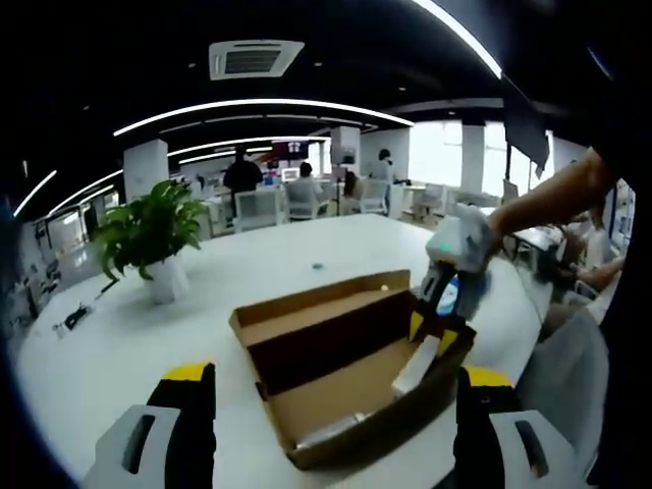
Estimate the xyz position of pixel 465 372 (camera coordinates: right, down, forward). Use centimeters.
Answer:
(6.7, 5.5, 8.9)

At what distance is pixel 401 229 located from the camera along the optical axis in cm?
107.2

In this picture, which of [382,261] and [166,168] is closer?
[382,261]

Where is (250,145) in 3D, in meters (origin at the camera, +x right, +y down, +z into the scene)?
(-2.668, -3.713, 5.422)

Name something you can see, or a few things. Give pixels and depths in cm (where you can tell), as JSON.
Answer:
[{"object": "brown shoe box", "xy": [306, 403], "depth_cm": 25.9}, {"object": "table", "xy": [113, 347]}, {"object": "potted plant", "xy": [149, 240]}, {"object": "blue wipes pack", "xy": [444, 296]}]

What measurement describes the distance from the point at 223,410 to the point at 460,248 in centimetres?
38.6

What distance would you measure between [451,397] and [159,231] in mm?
692

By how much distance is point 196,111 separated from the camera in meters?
2.922

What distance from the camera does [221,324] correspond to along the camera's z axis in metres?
0.412

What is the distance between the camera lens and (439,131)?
3935mm

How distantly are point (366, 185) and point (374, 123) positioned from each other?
3.553 meters

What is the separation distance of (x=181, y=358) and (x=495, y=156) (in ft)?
16.783

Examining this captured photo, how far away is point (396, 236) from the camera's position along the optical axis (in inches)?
37.49

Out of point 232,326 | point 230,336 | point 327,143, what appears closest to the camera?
point 232,326

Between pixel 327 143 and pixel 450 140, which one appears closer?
pixel 450 140

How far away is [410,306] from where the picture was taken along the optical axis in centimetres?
37.7

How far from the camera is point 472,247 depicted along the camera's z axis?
210mm

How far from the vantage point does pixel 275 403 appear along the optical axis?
255 mm
